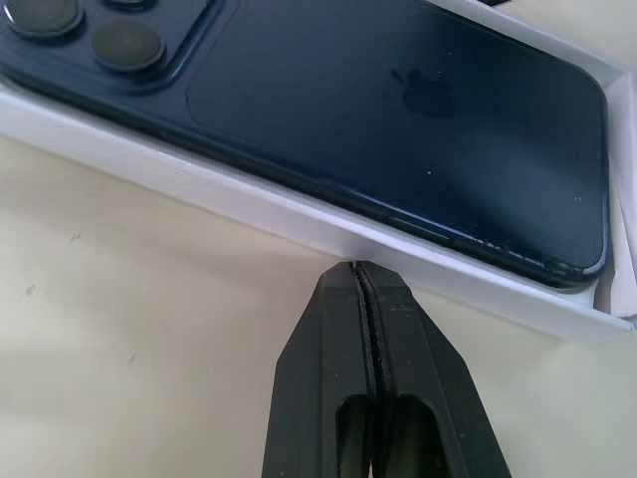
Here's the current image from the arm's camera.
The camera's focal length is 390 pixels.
Query: Is the white box @ x=300, y=214 more than 5 centimeters from where the picture was taken?
Result: Yes.
Query: Point x=388, y=238 is how far from the white box @ x=300, y=214 in centimetres?
Result: Approx. 2.1 centimeters.
Query: Now find how far point x=517, y=270 is from point x=77, y=200. Report lengths in centimetres.
Result: Approx. 10.8 centimeters.
Query: If you measured straight from point x=251, y=41 to point x=209, y=67 with a ruler, what would you get in centimetres?
Result: Approx. 1.4 centimeters.
